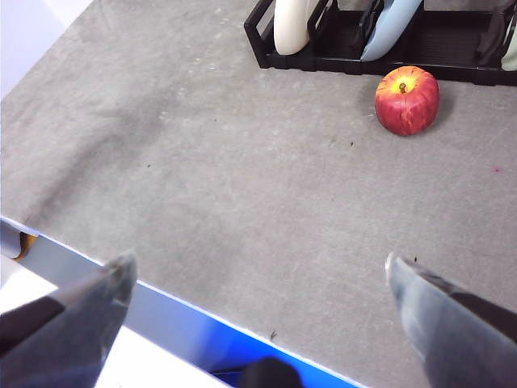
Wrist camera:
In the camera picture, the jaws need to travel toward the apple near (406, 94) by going up.
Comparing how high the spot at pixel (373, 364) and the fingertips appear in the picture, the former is lower.
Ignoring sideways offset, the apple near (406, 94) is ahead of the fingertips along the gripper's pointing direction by 290 millimeters.
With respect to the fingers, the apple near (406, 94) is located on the right.
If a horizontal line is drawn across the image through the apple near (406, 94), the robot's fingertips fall below it.
